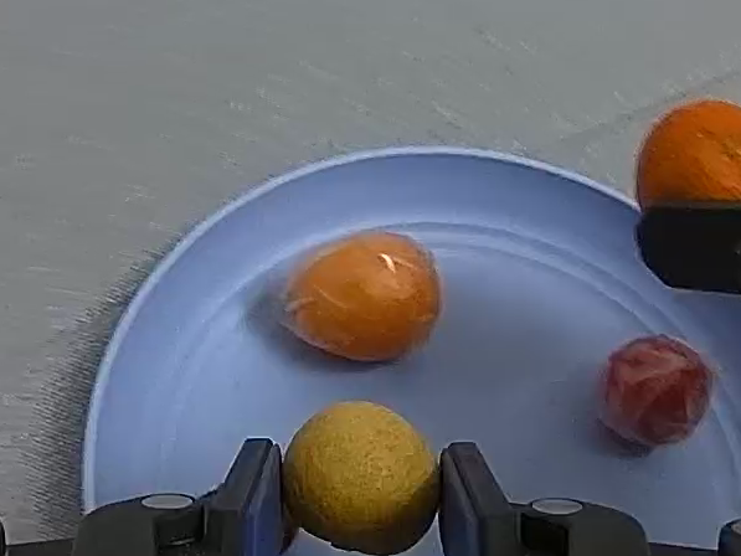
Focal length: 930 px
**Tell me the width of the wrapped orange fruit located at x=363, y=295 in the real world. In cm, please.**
roughly 4.2 cm

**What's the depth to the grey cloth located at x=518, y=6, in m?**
Its depth is about 0.371 m.

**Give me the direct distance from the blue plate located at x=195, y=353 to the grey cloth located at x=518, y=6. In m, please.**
Roughly 0.209 m in a straight line.

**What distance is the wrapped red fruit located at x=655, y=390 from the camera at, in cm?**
It's 23.8 cm away.

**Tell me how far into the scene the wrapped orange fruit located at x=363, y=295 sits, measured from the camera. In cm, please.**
That's 24.0 cm.

